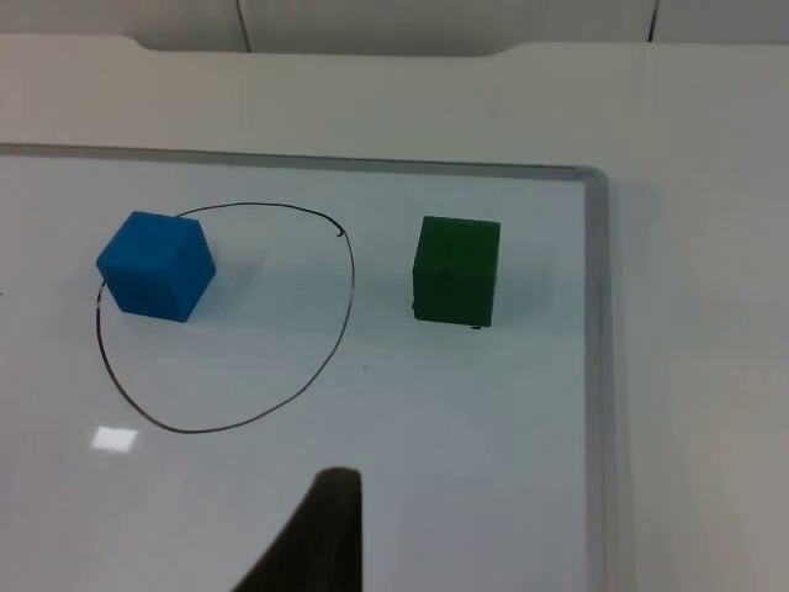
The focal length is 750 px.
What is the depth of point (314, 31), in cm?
75.2
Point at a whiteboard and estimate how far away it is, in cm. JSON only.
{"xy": [470, 428], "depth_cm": 43.1}
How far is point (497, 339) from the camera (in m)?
0.473
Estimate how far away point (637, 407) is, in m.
0.436
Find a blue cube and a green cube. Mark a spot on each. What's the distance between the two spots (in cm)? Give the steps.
Blue cube: at (157, 268), depth ≈ 46.4 cm
Green cube: at (456, 262), depth ≈ 45.0 cm
Difference across the image ≈ 18.3 cm
Depth difference = 46.4 − 45.0 = 1.4 cm
Straight-line distance = √(difference across the image² + depth difference²) = √(18.3² + 1.4²) = 18.4 cm
